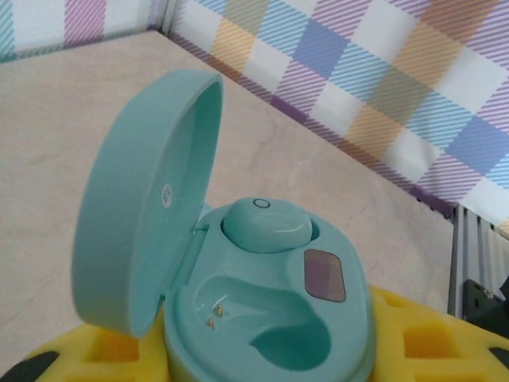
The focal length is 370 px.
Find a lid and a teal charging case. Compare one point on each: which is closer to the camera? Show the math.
Lid: at (148, 181), depth: about 5.1 cm
Teal charging case: at (258, 283), depth: about 7.3 cm
Comparison: 5.1 < 7.3
Answer: lid
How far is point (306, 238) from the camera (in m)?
0.088
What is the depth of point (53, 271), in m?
0.342
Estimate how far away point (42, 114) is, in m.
0.481
